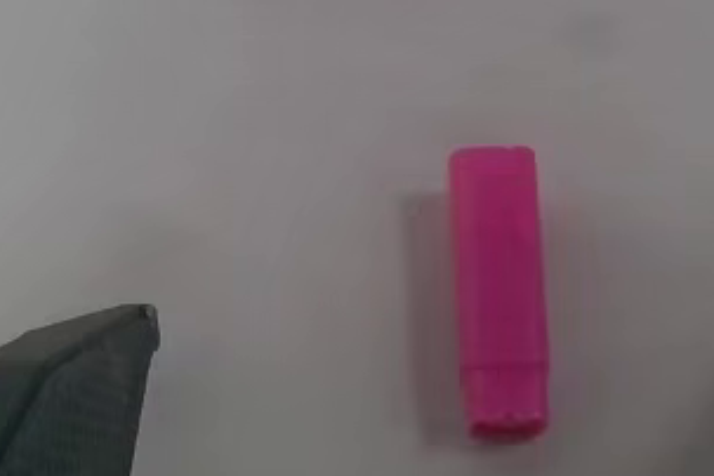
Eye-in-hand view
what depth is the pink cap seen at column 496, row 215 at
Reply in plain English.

Seen from the camera, the pink cap seen at column 496, row 215 lies at a depth of 10.5 cm.

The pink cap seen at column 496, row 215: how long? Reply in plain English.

The longest side of the pink cap seen at column 496, row 215 is approximately 3.3 cm.

